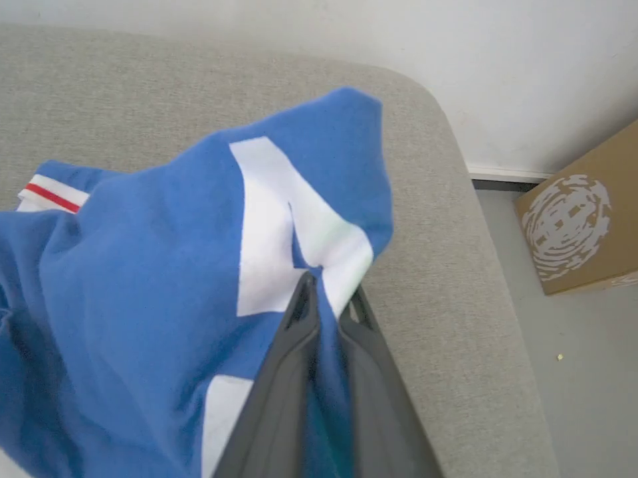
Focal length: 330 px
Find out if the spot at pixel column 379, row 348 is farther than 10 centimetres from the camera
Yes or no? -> no
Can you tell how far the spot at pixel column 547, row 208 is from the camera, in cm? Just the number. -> 68.5
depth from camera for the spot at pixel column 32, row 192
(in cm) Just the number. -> 17.6
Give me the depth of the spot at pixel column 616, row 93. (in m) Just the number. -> 0.522
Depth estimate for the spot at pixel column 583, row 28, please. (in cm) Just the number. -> 41.4
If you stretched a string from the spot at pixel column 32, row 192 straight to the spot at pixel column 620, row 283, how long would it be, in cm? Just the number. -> 93.5
